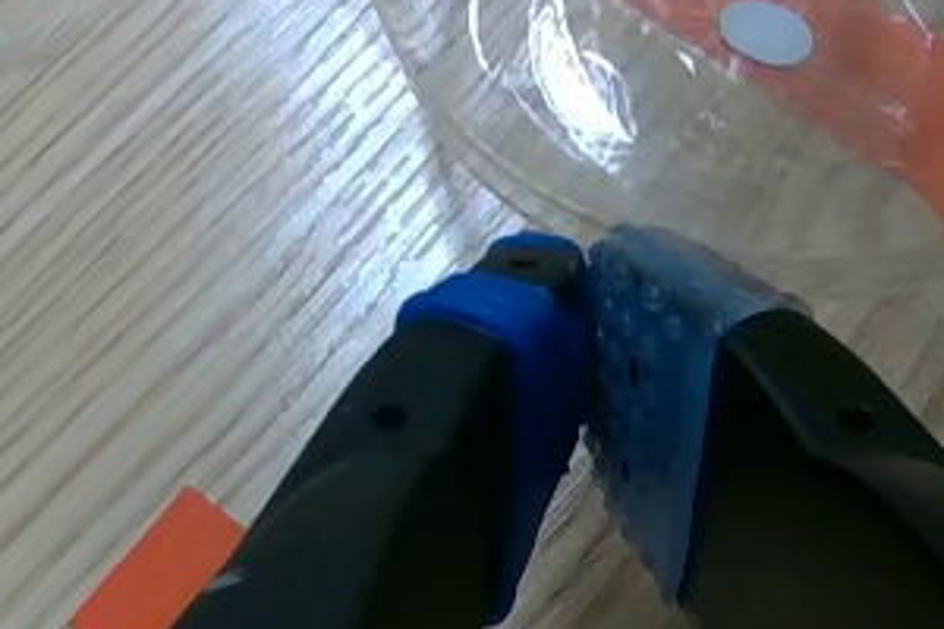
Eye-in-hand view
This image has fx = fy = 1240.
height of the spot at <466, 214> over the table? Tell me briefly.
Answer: Measured up from the table, the spot at <466, 214> is at 0.0 inches.
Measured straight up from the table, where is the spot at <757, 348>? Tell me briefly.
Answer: Measured up from the table, the spot at <757, 348> is at 1.8 inches.
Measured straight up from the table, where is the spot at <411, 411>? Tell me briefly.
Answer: Measured up from the table, the spot at <411, 411> is at 2.0 inches.
